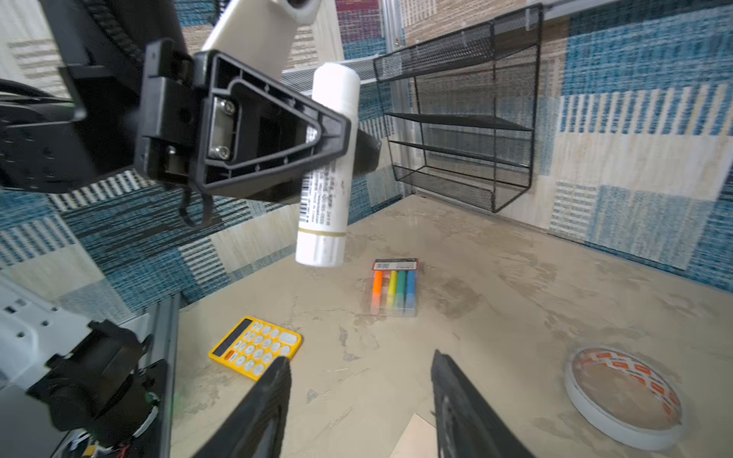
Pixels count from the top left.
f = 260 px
Input: Were the two exactly the same model, which would appear tinier in this gripper's view, the yellow calculator or the tape roll?
Output: the yellow calculator
Input: To hold on to the tape roll for as long as possible while panning, which way should the camera go, right or left?
Output: right
Input: Is the yellow calculator's pixel column index in the image lower than the tape roll's?
Output: yes
Input: Which half of a non-mirrored copy of this photo contains the yellow calculator, left or right?
Output: left
Input: If the camera fired its flash, would the yellow calculator catch less of that light than the tape roll?
Output: yes
